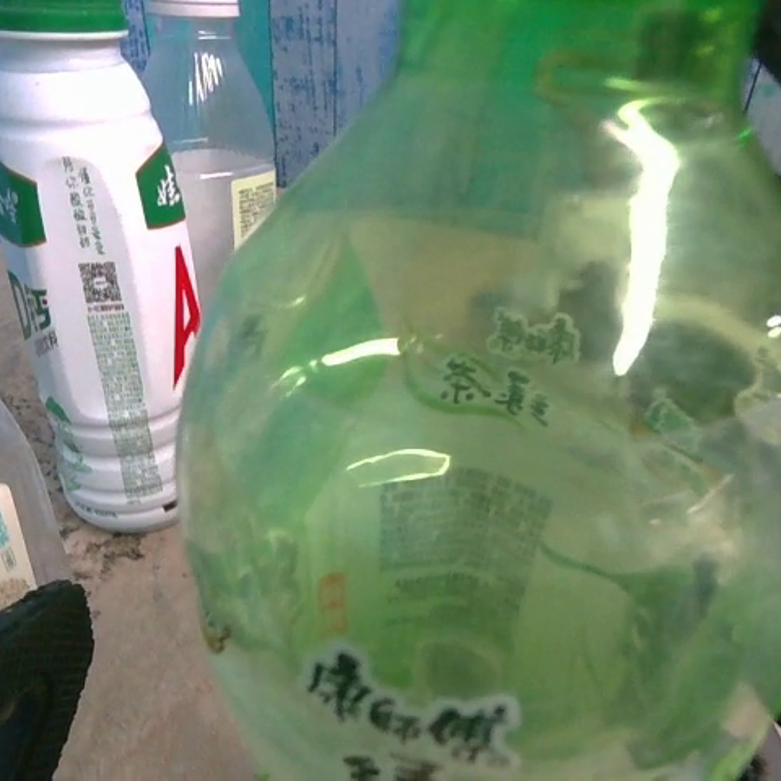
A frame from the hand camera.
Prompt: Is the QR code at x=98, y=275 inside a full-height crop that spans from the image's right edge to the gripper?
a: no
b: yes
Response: a: no

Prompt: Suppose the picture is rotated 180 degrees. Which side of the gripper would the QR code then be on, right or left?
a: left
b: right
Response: b: right

